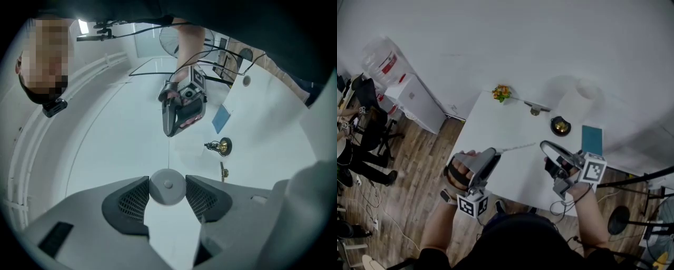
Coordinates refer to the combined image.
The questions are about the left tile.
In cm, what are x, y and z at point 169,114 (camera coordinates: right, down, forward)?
(0.1, -5.5, 20.5)

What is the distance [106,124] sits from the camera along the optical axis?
0.764 meters

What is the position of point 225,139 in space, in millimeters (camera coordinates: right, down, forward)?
(404, 32, 496)

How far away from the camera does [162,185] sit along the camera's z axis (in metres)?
0.096

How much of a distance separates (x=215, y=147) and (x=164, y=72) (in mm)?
889

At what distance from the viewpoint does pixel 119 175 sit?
0.498 m

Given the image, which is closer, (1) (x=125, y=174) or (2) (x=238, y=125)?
(2) (x=238, y=125)

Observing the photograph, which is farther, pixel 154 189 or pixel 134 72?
pixel 134 72

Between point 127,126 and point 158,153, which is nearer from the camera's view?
point 158,153

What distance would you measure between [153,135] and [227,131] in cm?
59.6

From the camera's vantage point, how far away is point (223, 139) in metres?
0.517

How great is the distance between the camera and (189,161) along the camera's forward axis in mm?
559

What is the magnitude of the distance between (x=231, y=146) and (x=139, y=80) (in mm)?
1755

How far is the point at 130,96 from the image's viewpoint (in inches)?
40.62

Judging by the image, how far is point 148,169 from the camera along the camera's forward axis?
0.531 metres

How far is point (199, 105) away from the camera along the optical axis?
19.0 centimetres

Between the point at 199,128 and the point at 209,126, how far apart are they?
0.107m
